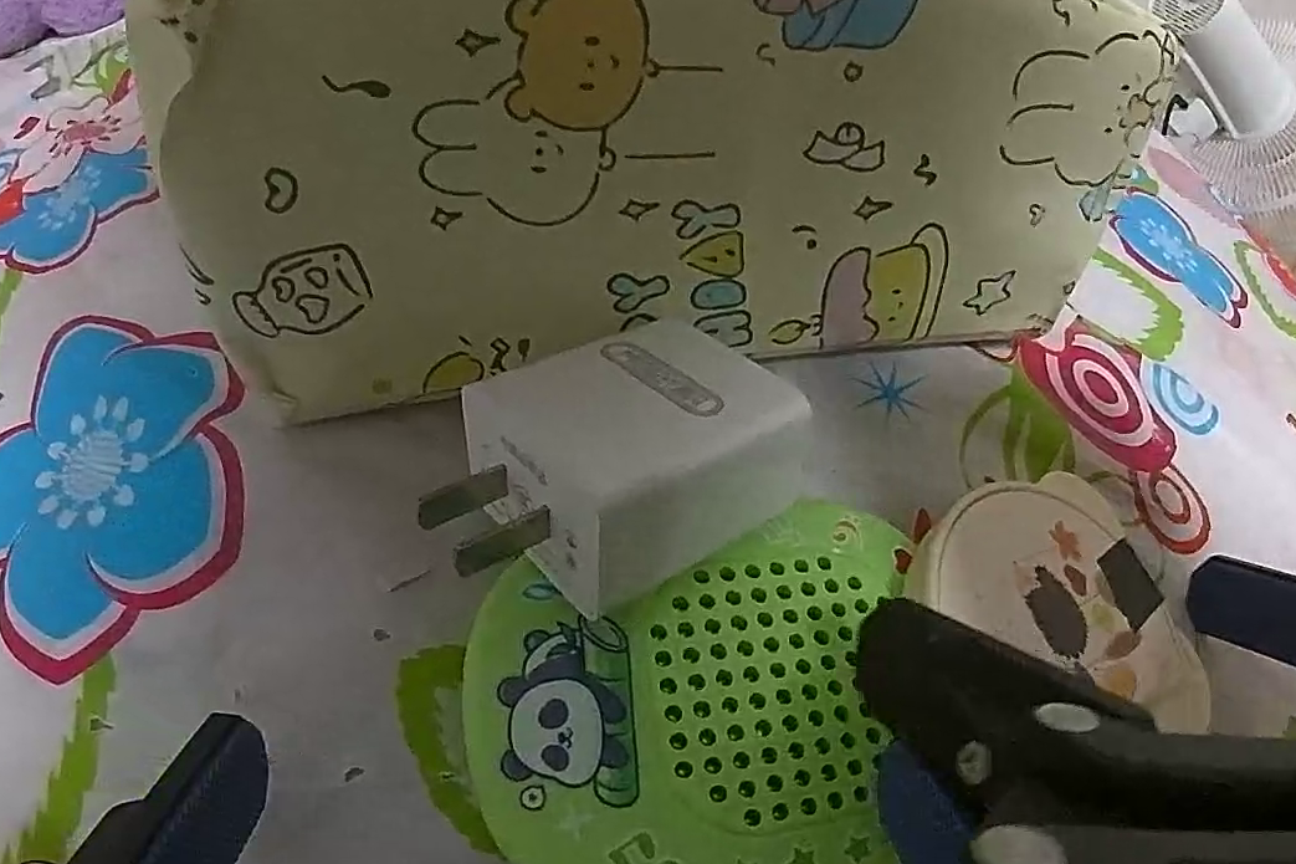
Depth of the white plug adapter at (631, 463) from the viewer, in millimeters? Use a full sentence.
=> The distance from the camera to the white plug adapter at (631, 463) is 111 millimeters.
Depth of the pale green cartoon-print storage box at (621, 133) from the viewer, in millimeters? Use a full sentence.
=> The distance from the camera to the pale green cartoon-print storage box at (621, 133) is 104 millimeters.
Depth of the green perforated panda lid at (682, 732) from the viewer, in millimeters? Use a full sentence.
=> The distance from the camera to the green perforated panda lid at (682, 732) is 116 millimeters.
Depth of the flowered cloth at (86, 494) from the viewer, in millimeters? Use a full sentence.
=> The distance from the camera to the flowered cloth at (86, 494) is 143 millimeters.
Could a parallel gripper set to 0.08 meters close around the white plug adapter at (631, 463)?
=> Yes.
